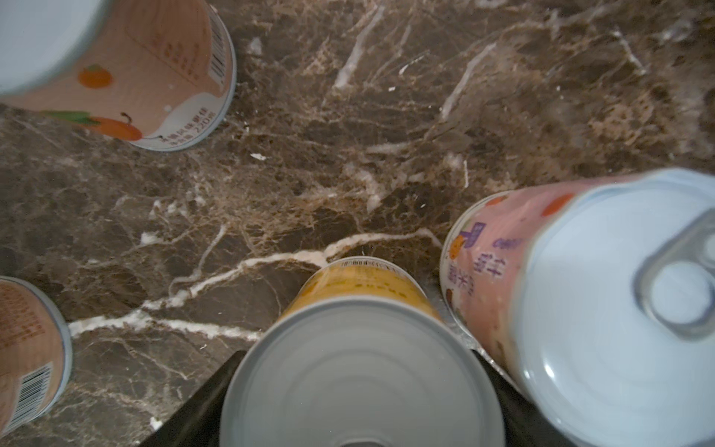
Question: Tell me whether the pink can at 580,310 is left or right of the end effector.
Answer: right

